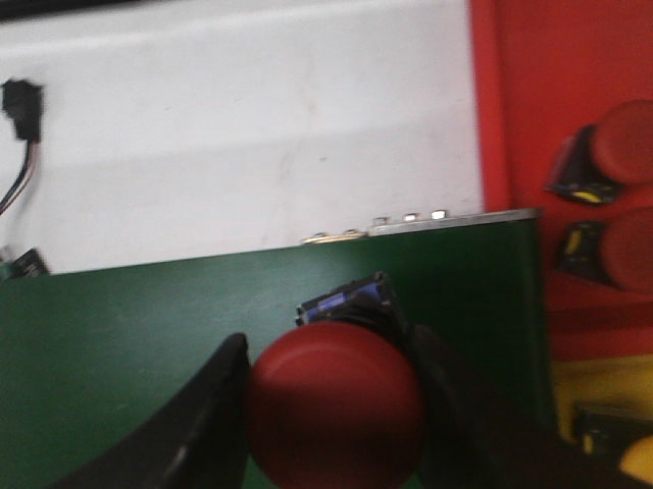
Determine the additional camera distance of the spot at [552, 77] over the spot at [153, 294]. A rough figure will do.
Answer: Around 6 cm, I think.
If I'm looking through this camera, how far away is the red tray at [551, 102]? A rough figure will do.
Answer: The camera is 30 cm from the red tray at [551, 102].
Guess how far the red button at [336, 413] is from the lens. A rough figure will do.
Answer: The camera is 9 cm from the red button at [336, 413].
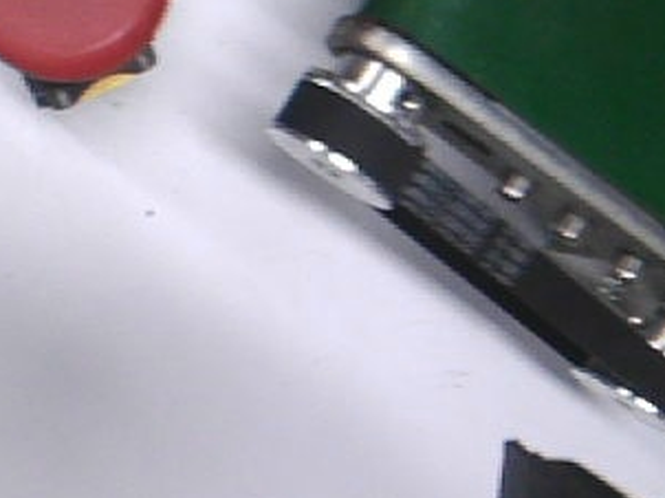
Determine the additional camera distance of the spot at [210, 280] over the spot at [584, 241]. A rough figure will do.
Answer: Around 4 cm, I think.
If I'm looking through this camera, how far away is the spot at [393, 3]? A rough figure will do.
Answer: The camera is 20 cm from the spot at [393, 3].
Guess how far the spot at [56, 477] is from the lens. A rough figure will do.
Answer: The camera is 26 cm from the spot at [56, 477].
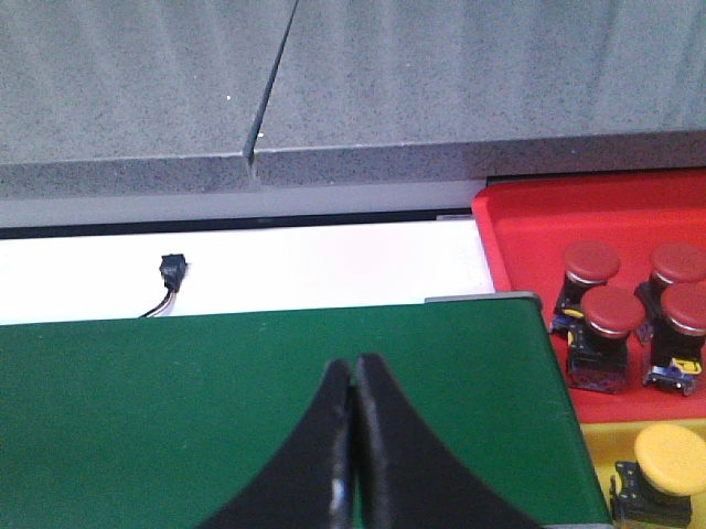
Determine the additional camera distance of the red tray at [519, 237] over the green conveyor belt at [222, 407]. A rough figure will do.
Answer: Around 19 cm, I think.
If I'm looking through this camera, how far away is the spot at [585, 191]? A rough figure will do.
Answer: The camera is 52 cm from the spot at [585, 191].
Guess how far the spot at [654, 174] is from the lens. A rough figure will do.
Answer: The camera is 52 cm from the spot at [654, 174].
